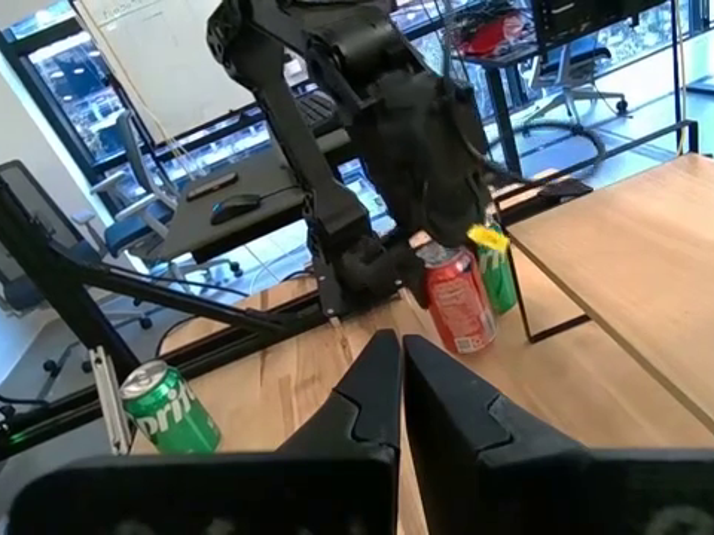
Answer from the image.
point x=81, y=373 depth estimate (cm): 273.0
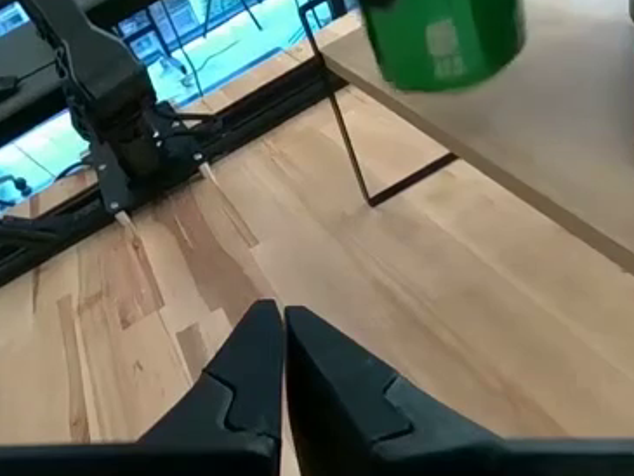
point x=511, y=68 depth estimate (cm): 30.4
